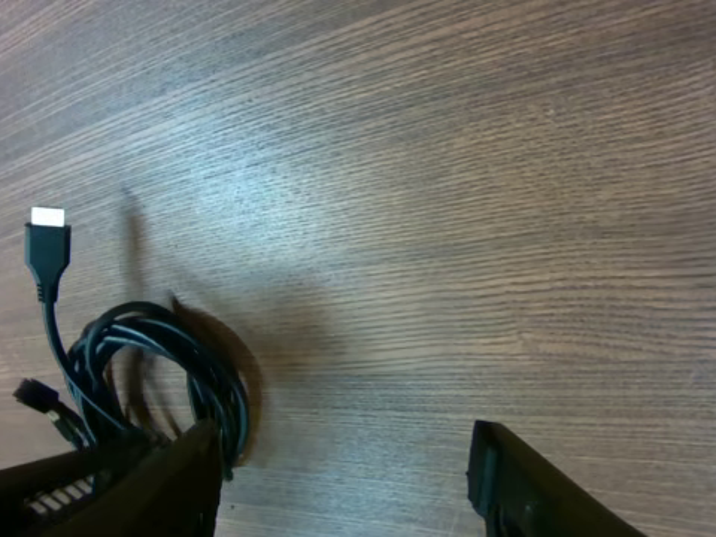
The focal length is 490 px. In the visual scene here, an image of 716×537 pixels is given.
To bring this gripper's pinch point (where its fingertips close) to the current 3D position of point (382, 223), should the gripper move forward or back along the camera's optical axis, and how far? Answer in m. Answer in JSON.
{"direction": "forward", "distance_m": 0.115}

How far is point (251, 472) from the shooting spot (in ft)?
0.909

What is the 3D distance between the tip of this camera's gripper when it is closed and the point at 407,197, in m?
0.127

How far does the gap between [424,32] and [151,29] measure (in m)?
0.138

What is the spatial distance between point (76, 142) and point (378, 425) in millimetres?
227

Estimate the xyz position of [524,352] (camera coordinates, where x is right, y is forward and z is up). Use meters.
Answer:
(0.068, 0.199, -0.035)

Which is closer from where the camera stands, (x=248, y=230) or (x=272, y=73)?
(x=272, y=73)

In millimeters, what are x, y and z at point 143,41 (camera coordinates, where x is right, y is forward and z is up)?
(-106, 236, 113)

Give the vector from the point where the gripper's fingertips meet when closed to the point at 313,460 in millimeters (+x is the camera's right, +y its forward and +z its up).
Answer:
(-22, 162, -67)

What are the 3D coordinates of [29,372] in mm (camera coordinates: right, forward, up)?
(-236, 342, -74)

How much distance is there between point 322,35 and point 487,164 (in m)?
0.087

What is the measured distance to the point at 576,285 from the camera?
18.5 centimetres

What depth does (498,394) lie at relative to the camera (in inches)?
8.17

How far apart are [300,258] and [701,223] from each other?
0.523 feet

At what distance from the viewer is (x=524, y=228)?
0.187m

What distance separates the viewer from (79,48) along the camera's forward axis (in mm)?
253

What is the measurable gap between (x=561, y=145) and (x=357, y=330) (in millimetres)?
117

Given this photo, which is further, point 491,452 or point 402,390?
point 402,390

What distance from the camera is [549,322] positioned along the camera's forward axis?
0.631 feet

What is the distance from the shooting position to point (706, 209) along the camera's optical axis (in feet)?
0.535

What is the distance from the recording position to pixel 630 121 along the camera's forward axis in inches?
6.52

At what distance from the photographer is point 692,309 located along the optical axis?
172 millimetres

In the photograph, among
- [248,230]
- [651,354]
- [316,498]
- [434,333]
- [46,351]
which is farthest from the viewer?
[46,351]

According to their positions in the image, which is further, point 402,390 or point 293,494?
point 293,494

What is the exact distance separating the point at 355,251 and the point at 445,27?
0.318ft

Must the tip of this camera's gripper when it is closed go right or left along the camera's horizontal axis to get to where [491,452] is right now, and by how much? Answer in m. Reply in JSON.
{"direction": "right", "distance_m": 0.025}

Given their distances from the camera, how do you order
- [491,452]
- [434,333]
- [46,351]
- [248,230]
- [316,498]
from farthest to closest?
[46,351] → [316,498] → [248,230] → [434,333] → [491,452]
